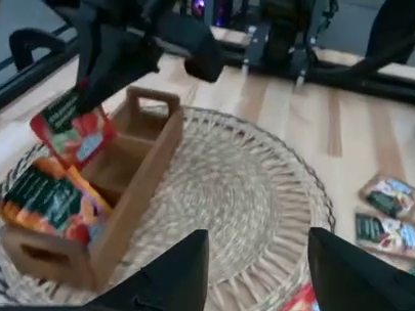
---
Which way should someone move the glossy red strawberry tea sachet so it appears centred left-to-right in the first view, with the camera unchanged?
right
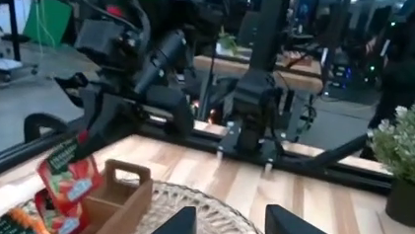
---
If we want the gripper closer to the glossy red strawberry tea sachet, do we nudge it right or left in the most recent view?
left
